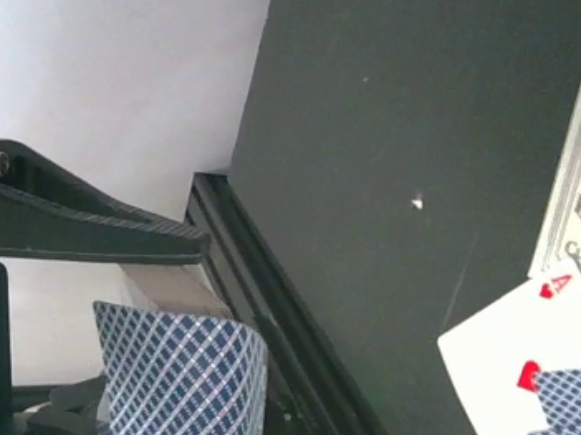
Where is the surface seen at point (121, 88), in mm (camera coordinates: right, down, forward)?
(-150, -114, 575)

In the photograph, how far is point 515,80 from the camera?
27.9cm

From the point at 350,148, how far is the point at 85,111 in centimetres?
28.7

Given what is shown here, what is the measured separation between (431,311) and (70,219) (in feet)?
0.688

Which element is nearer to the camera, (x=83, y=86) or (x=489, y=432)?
(x=489, y=432)

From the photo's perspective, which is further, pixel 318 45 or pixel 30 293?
pixel 30 293

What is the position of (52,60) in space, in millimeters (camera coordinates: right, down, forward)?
(-200, -132, 542)

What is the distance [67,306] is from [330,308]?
1.237 feet

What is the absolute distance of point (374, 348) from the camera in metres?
0.353

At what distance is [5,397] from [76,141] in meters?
0.425

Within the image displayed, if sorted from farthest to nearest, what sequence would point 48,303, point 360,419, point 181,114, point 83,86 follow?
point 48,303 → point 181,114 → point 83,86 → point 360,419

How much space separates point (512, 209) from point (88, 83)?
0.408m

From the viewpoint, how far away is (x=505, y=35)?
286 mm

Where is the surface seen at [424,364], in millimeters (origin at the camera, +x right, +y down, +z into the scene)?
(64, 71, 315)

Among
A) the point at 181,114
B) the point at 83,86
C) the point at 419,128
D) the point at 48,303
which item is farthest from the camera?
the point at 48,303

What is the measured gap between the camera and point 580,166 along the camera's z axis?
0.223m

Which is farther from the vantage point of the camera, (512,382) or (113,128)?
(113,128)

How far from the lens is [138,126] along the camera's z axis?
1.964ft

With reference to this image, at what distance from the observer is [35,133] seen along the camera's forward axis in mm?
568

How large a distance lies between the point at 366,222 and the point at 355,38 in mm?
111

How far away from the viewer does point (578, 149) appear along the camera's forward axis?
22.4 cm

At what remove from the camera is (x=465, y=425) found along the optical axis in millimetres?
285

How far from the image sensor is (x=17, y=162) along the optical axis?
0.180 meters
